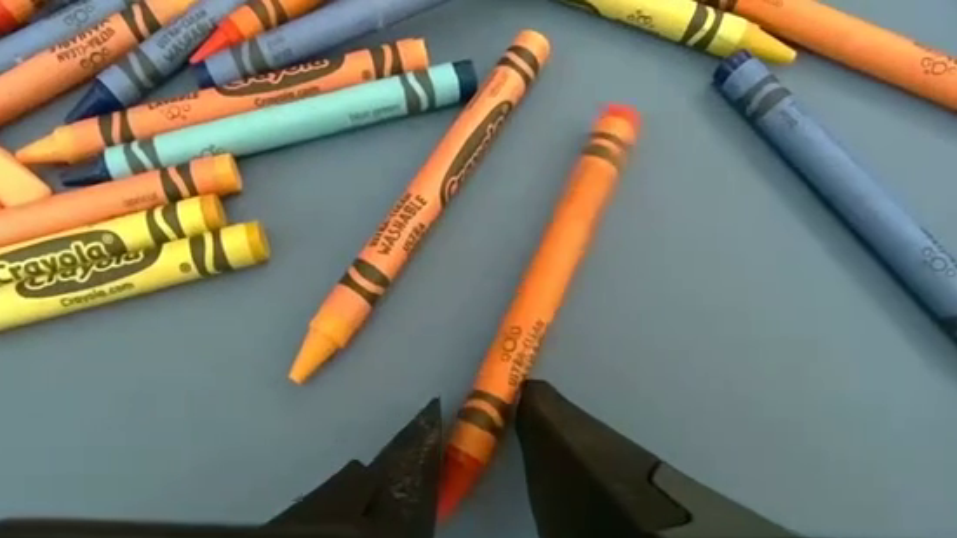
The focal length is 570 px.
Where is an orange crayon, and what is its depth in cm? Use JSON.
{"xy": [338, 321], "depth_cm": 10.9}
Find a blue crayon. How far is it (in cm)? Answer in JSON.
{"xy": [903, 244], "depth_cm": 11.3}
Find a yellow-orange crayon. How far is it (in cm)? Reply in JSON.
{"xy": [512, 354], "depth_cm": 10.7}
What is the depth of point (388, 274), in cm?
11.2
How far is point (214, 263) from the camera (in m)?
0.113
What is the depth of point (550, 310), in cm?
11.0
